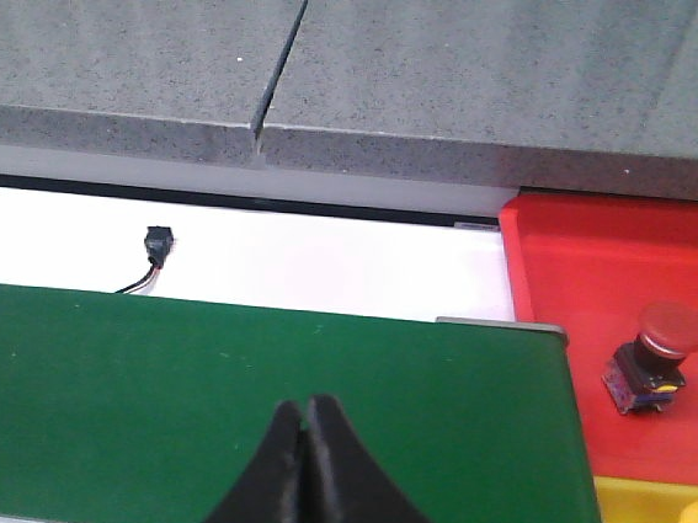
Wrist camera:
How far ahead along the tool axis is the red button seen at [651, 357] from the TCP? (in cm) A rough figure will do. roughly 24 centimetres
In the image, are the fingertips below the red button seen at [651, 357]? yes
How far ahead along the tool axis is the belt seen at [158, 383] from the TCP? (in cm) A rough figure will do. roughly 21 centimetres
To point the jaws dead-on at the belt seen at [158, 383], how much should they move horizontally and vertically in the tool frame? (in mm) left: 86 millimetres, down: 106 millimetres
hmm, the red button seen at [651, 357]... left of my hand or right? right
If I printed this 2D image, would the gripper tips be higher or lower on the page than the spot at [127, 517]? higher
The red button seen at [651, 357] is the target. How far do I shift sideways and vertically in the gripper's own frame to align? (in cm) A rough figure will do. right: 21 centimetres, down: 11 centimetres
